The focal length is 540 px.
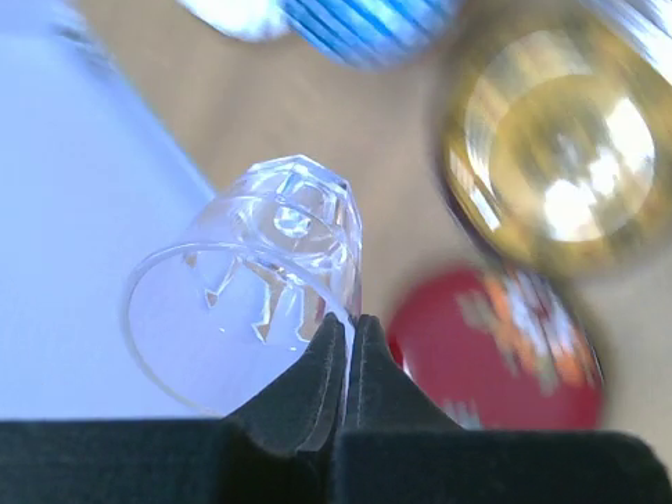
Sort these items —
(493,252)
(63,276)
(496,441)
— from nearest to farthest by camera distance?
(496,441) → (493,252) → (63,276)

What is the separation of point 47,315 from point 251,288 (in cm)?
30.0

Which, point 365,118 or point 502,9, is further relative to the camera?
point 365,118

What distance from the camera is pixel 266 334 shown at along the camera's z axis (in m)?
0.159

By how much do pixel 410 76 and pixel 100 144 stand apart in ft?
1.093

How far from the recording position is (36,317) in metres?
0.392

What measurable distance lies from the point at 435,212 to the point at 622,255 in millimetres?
127

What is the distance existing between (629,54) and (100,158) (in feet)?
1.504

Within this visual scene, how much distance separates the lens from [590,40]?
289 mm

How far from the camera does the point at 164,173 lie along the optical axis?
0.561m

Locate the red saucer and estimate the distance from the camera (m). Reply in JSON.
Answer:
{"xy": [499, 351], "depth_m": 0.355}

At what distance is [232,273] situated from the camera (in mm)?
158

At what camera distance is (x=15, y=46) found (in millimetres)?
587

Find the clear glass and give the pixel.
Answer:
(257, 285)

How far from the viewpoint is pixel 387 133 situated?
0.388m

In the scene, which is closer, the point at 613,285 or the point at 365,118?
the point at 613,285

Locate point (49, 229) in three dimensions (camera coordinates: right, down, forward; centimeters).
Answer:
(-22.8, -1.8, 44.9)

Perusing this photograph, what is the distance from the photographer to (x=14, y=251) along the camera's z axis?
0.420 m

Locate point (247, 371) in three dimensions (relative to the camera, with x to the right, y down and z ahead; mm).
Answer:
(-26, 35, 160)
